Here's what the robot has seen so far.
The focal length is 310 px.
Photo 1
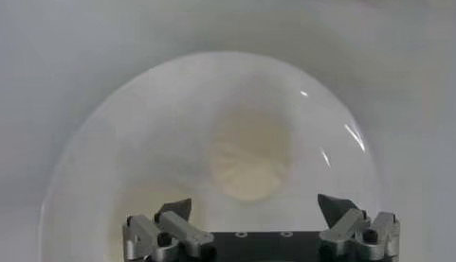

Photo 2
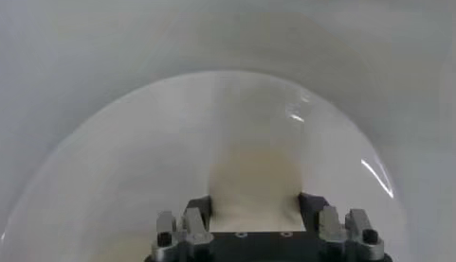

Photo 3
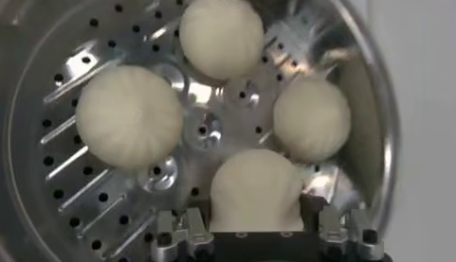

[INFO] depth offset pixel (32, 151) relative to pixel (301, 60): -81 millimetres
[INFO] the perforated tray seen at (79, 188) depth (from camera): 233 millimetres
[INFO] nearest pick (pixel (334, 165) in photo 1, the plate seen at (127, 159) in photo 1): the plate seen at (127, 159) in photo 1
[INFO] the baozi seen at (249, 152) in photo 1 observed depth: 300 millimetres
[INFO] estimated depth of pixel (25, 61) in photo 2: 231 millimetres
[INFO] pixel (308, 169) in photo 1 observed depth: 314 millimetres
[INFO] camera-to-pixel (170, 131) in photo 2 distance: 235 millimetres
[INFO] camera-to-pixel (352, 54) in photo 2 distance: 283 millimetres
